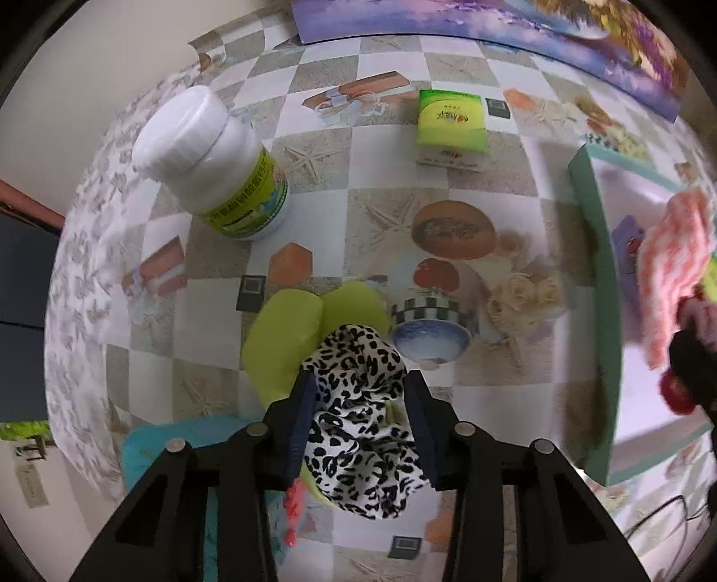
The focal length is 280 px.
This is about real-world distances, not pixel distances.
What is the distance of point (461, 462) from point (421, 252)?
0.123m

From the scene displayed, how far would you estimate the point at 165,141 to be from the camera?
0.080 meters

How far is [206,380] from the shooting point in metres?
0.173

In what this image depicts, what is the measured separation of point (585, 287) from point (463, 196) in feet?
0.347

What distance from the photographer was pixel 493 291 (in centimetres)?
15.0

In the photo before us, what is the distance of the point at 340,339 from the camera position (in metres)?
0.132

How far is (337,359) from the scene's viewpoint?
12.4 centimetres

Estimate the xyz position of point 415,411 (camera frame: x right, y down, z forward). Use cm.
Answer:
(2.2, 3.9, 9.7)

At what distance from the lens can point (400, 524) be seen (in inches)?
5.42

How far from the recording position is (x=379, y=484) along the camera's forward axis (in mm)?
104

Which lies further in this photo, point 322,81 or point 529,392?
point 322,81

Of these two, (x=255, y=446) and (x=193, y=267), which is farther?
(x=193, y=267)

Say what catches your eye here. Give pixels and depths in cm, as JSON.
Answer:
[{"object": "leopard-print scrunchie", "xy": [359, 358], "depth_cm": 12.2}, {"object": "green tissue pack", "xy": [448, 121], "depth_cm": 14.5}, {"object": "white bottle", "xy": [215, 166], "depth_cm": 10.5}, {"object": "lime-green cloth", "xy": [287, 331], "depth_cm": 14.2}]

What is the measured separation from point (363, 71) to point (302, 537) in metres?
0.400

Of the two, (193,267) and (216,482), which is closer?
(216,482)

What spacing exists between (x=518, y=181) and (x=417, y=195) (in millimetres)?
77

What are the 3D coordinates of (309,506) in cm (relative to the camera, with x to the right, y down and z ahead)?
(-3.2, 13.4, 14.9)

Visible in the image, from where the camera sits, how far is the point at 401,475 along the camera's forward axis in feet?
0.349
